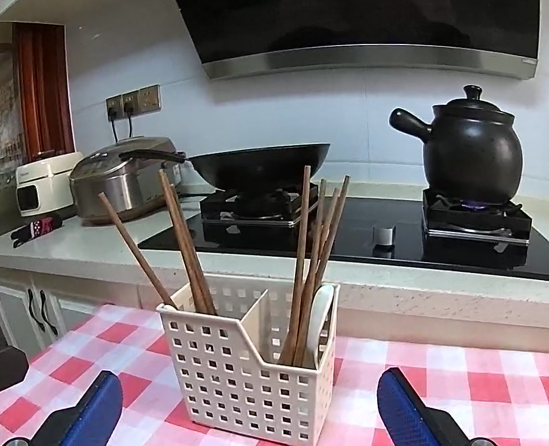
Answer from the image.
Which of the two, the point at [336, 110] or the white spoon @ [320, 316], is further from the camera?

point at [336, 110]

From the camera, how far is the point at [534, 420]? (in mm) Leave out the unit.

277

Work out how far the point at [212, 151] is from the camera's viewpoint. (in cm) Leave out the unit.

113.8

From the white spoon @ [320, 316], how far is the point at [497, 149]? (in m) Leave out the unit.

0.479

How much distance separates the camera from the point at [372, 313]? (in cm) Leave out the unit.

46.2

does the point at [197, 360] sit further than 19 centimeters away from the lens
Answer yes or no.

Yes

